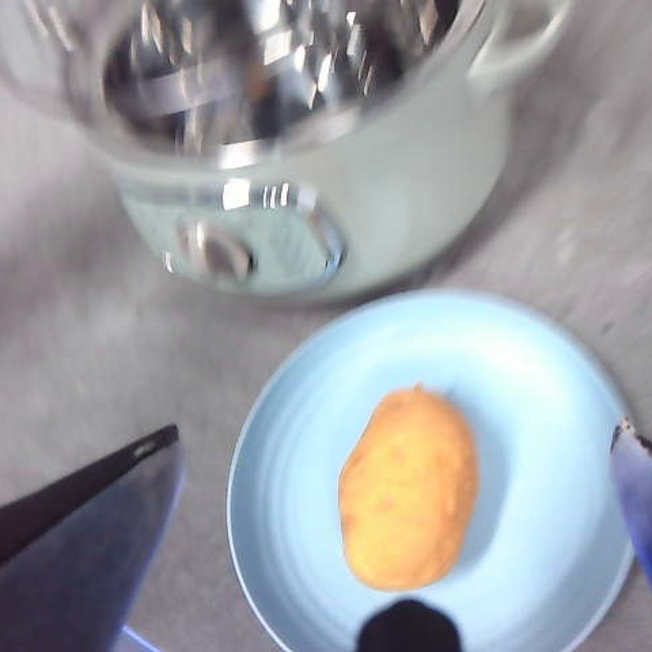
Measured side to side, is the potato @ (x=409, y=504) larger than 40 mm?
Yes.
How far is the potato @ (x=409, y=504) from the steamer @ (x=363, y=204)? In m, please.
0.148 m.
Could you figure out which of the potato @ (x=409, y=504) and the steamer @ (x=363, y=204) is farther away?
The steamer.
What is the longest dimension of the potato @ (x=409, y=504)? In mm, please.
92 mm.
